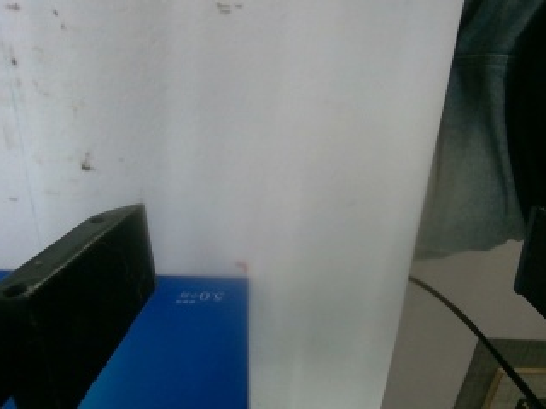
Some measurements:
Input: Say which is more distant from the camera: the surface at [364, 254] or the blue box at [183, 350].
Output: My answer is the surface at [364, 254].
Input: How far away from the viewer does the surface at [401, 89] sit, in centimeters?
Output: Around 26.6 cm.
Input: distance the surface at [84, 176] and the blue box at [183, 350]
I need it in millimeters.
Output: Roughly 144 mm in a straight line.
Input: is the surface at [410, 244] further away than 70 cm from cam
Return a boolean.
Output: False
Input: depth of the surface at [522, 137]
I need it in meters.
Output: Roughly 0.359 m.
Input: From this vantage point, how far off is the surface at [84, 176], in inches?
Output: Roughly 10.8 in from the viewpoint.
